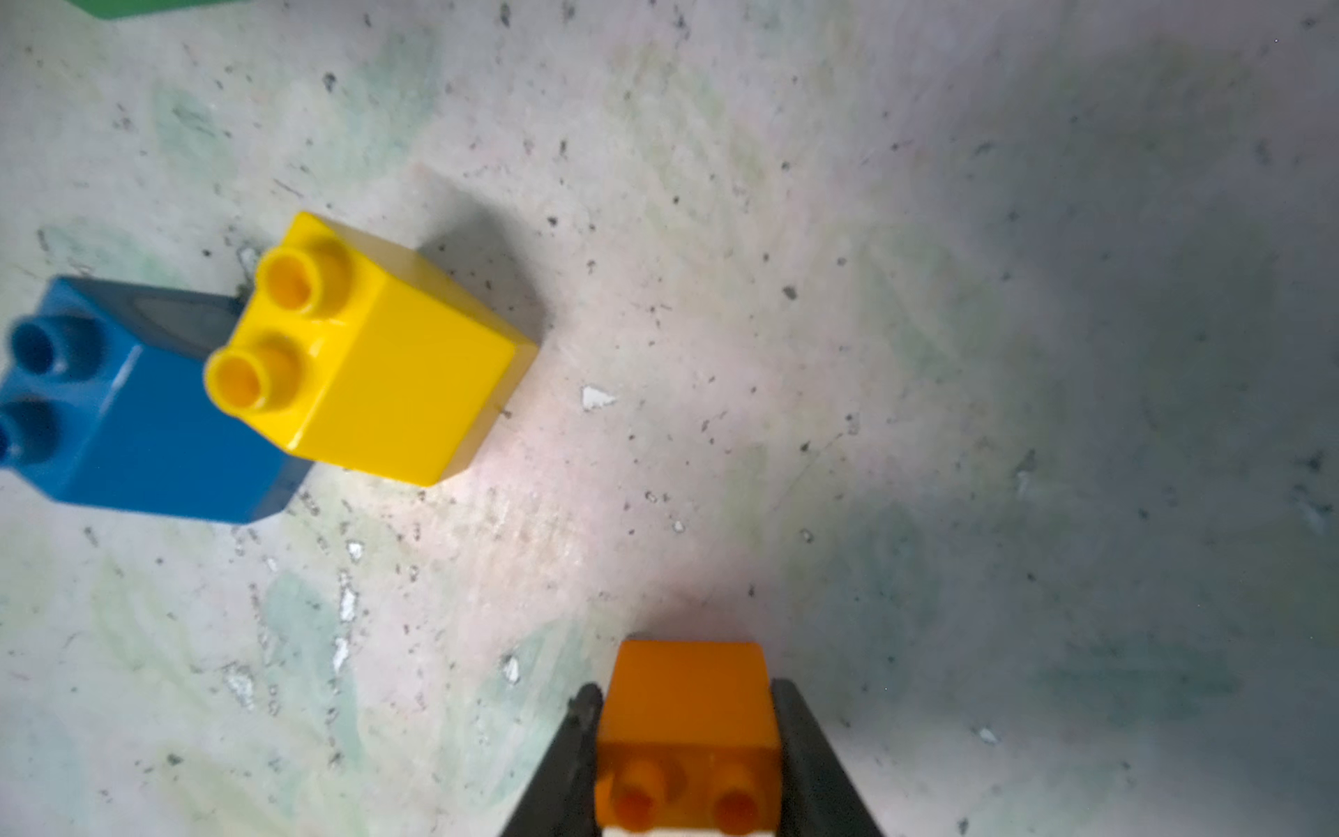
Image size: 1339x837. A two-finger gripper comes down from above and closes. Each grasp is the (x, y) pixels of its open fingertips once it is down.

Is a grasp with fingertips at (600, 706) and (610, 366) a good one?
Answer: No

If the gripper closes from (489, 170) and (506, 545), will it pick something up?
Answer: No

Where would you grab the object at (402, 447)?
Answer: [[354, 515], [500, 204]]

